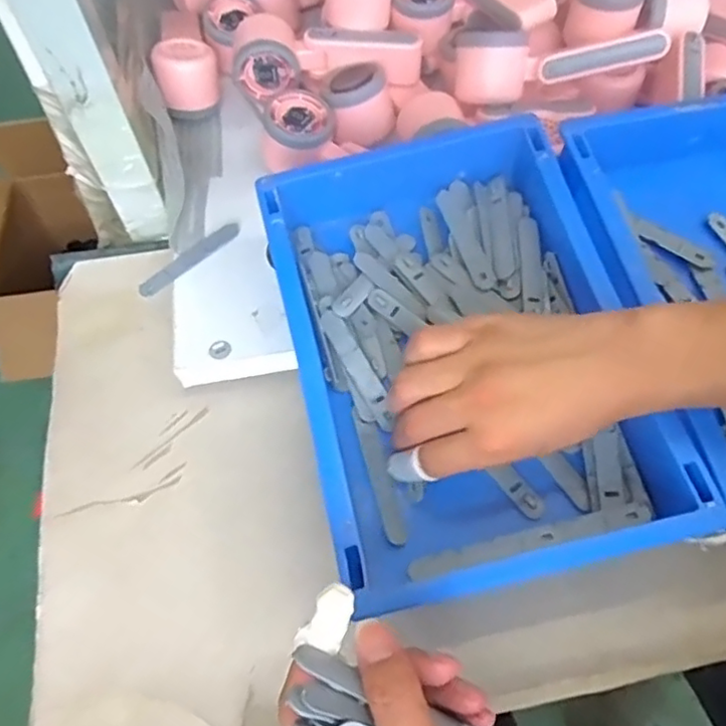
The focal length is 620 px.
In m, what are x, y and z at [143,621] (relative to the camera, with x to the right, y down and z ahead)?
(-0.141, 0.166, 0.396)

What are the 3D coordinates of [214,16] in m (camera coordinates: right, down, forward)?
(-0.143, -0.334, 0.596)

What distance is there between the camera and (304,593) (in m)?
0.420

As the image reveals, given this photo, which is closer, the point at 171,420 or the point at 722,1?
the point at 171,420

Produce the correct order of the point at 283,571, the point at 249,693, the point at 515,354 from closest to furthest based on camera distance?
1. the point at 515,354
2. the point at 249,693
3. the point at 283,571

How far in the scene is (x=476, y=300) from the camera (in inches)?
17.18

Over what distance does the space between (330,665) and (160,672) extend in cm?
16.5

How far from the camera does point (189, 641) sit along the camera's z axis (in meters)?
0.395

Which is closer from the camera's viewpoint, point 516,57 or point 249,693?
point 249,693

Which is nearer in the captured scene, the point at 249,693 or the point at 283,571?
the point at 249,693

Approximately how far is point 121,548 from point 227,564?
73 millimetres

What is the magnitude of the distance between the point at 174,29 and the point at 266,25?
12.8 cm

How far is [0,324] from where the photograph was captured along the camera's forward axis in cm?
110.3

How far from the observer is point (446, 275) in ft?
1.472

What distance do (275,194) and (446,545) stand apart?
10.59 inches

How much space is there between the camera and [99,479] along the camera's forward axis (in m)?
0.447

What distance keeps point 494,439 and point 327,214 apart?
0.249 meters

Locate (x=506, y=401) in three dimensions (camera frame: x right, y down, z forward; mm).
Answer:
(77, 21, 331)

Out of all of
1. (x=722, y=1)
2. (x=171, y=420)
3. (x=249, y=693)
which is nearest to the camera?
(x=249, y=693)

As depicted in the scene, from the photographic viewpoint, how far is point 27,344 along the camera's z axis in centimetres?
112.3

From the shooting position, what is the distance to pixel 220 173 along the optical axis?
56.3cm

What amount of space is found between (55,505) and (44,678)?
110 mm

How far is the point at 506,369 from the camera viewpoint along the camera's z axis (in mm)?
335
